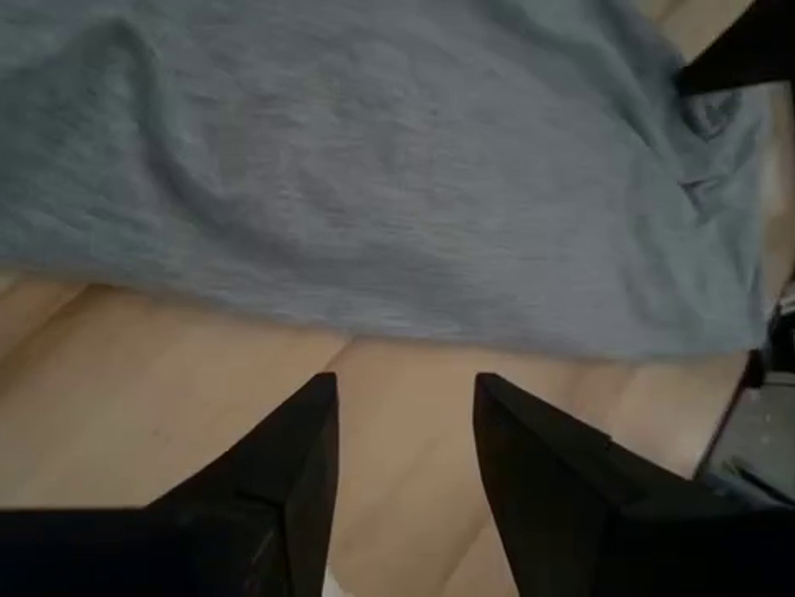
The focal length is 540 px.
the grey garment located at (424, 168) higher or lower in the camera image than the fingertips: higher
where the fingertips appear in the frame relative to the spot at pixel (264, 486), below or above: above
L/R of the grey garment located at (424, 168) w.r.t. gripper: right
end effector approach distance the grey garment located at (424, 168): 14.6 centimetres
